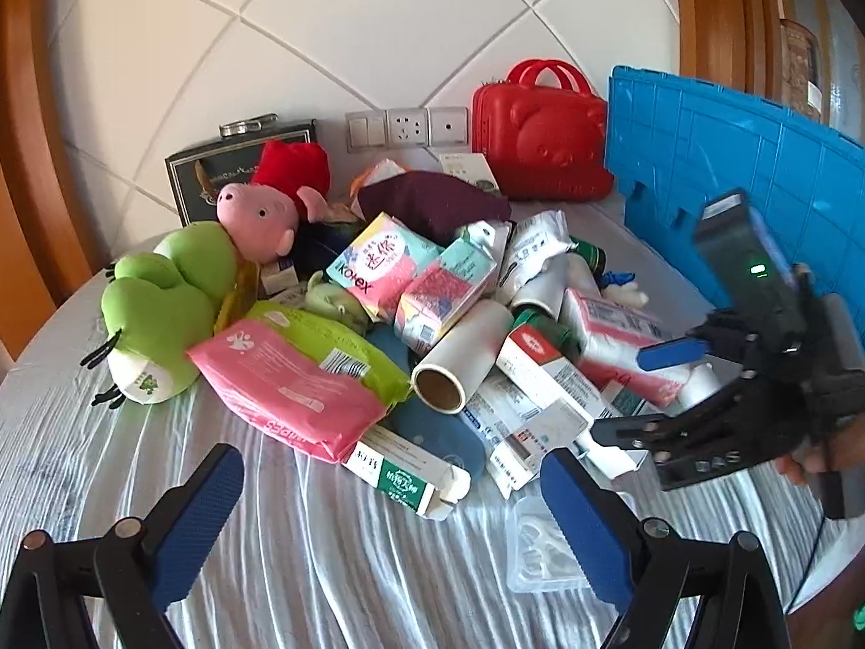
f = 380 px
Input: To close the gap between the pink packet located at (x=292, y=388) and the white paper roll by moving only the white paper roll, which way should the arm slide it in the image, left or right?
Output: Left.
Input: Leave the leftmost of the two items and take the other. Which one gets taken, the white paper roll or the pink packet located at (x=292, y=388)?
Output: The white paper roll.
